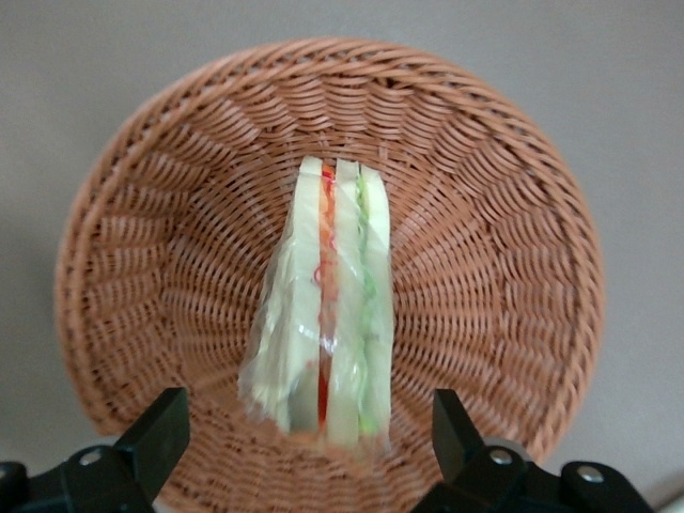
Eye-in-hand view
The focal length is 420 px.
In three-dimensional space, how far apart are the sandwich at 326,320 and the basket at 160,214? I need it in inches. No need to be exact. Answer in a sentence.
Answer:
The actual distance between the sandwich at 326,320 and the basket at 160,214 is close to 5 inches.
Work out how far the basket at 160,214 is from the camera's viewpoint. I need it in inches. No need to be exact. Answer in a sentence.
Answer:
The estimated depth of the basket at 160,214 from the camera is 10 inches.
Check: the surface at 335,81 nearer than 4 inches to camera? True or false?
Answer:
False.
